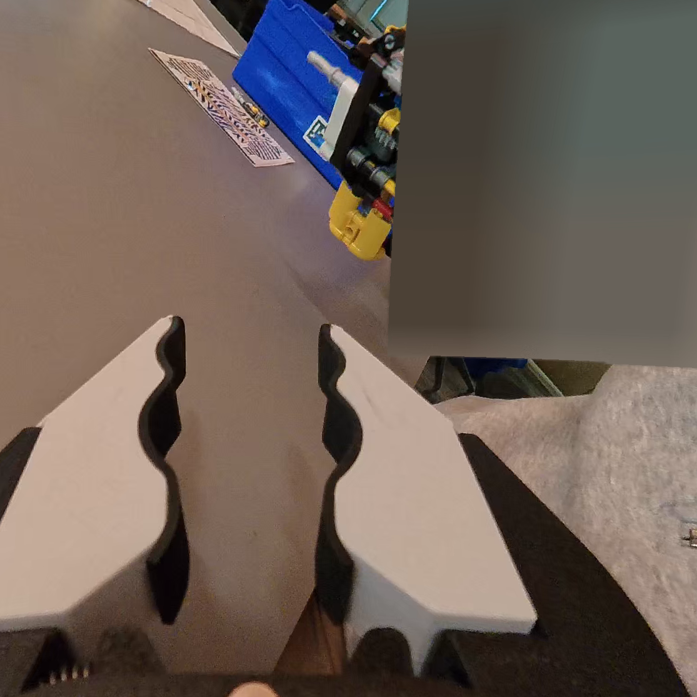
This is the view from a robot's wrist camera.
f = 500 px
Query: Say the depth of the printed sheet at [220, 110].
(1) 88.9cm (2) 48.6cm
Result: 2
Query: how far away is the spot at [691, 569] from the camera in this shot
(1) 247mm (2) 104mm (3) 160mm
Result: 3
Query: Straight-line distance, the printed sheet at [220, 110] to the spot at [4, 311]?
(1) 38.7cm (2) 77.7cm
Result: 1
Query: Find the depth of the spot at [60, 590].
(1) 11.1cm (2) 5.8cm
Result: 2
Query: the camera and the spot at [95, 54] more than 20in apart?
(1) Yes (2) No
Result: 2
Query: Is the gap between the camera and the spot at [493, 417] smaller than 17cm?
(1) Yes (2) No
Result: 2
